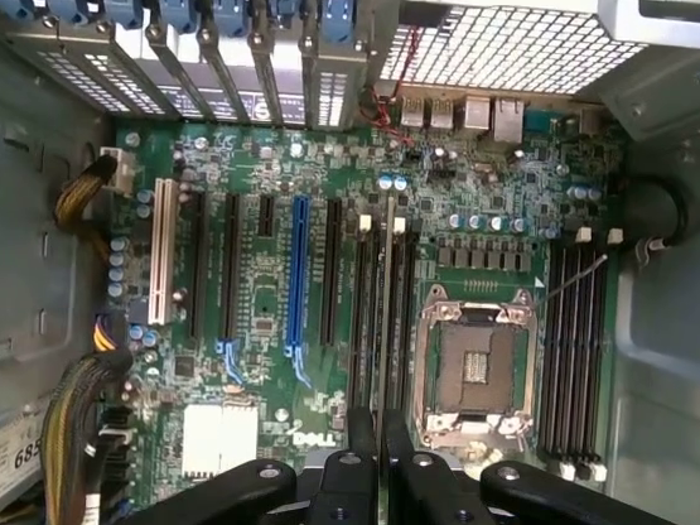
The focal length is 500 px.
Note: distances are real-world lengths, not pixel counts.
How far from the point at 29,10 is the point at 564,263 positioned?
0.306m

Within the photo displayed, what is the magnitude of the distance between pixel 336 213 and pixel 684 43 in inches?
7.18

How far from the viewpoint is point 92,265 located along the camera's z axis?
289 mm

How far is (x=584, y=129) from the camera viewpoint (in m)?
0.297

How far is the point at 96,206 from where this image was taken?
0.291 m

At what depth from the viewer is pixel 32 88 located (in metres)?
0.221

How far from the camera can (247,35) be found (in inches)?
7.78

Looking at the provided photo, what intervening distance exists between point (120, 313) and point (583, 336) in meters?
0.289

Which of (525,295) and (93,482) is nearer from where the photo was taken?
(93,482)

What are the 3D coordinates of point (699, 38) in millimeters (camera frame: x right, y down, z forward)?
(129, -83, 187)

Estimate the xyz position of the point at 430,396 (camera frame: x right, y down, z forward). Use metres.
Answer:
(0.051, 0.085, 0.313)

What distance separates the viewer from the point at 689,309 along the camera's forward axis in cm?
26.9

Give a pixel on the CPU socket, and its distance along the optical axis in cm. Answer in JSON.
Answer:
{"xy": [477, 369], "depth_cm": 31.5}

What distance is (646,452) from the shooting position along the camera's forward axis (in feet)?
0.945

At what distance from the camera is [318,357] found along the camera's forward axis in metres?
0.309

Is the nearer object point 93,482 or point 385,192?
point 93,482

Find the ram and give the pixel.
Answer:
(387, 293)

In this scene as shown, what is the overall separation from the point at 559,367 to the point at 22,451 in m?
0.306

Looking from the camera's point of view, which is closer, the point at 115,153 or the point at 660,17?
the point at 660,17
